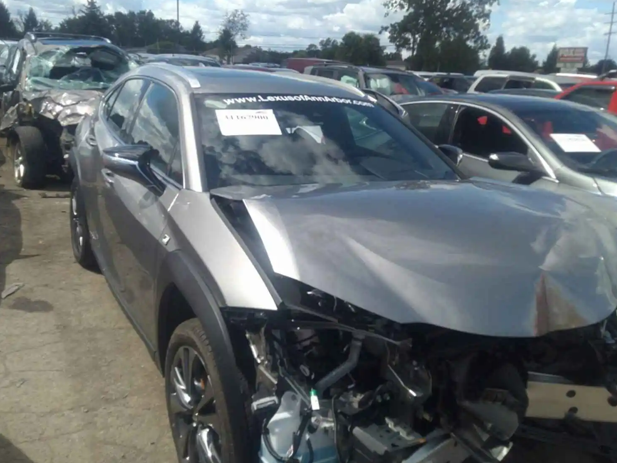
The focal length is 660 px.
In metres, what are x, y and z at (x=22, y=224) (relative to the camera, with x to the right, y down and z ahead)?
(-3.04, -0.08, 6.98)

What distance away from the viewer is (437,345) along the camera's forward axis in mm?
2370

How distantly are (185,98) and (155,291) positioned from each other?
1102 mm

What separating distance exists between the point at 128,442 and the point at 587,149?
13.2ft

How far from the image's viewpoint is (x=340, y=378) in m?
2.38

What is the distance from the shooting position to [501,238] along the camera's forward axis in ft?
8.49

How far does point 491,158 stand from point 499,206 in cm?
197

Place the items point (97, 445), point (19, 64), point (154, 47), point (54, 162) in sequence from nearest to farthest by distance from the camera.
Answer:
point (97, 445) → point (54, 162) → point (19, 64) → point (154, 47)

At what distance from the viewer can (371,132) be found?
3952 millimetres

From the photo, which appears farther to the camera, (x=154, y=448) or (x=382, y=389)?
(x=154, y=448)

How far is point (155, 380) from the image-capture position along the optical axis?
399 cm

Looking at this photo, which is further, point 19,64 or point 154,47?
point 154,47

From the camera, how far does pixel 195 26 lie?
202 feet

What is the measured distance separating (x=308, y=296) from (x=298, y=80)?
7.13 ft

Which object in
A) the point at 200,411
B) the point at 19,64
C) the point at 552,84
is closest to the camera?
the point at 200,411

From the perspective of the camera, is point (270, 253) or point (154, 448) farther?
point (154, 448)

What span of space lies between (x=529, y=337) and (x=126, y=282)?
7.81 feet

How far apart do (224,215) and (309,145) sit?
90 centimetres

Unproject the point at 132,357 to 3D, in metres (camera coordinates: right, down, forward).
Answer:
(-1.13, 0.81, 4.24)

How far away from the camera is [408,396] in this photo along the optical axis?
89.8 inches

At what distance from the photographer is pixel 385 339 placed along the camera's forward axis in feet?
7.48

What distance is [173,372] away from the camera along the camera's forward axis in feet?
10.00

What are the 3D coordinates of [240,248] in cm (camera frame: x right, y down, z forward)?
(-28, 7, 267)
